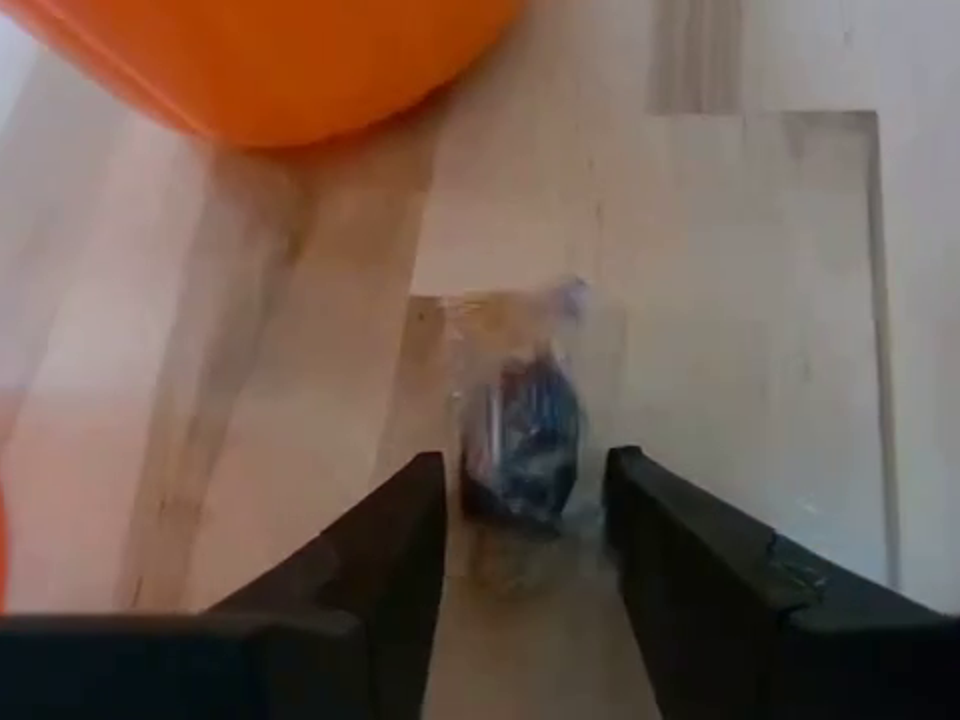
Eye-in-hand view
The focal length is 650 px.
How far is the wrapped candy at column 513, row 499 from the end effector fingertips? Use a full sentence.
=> Right now, the wrapped candy at column 513, row 499 is 7 mm from the gripper tips.
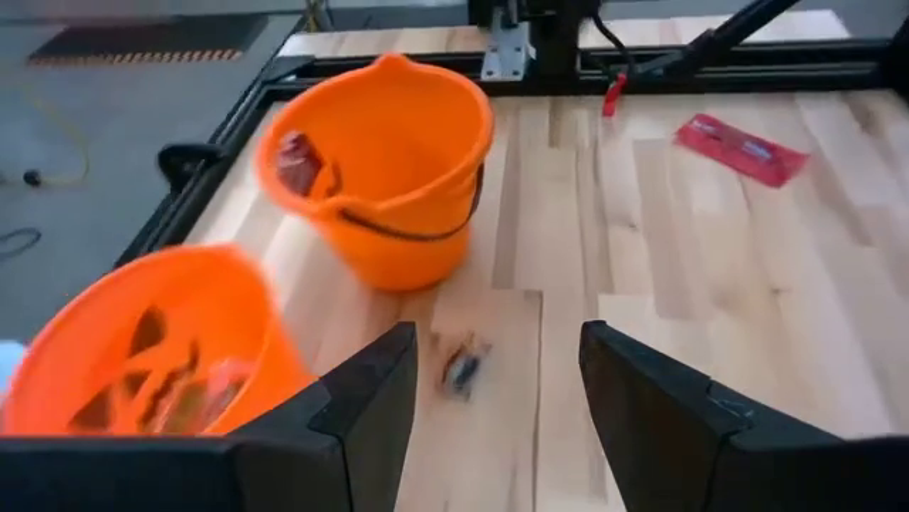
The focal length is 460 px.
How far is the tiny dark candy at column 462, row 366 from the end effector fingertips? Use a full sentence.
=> Right now, the tiny dark candy at column 462, row 366 is 240 mm from the gripper tips.
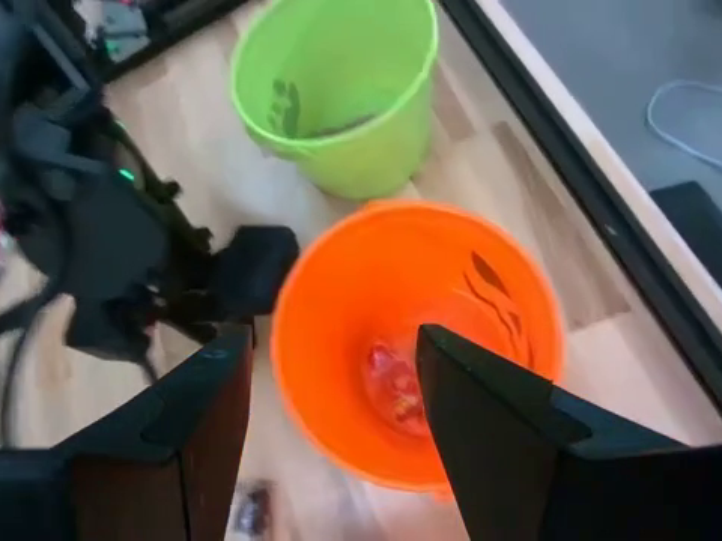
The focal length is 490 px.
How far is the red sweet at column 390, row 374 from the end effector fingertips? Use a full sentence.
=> Right now, the red sweet at column 390, row 374 is 250 mm from the gripper tips.
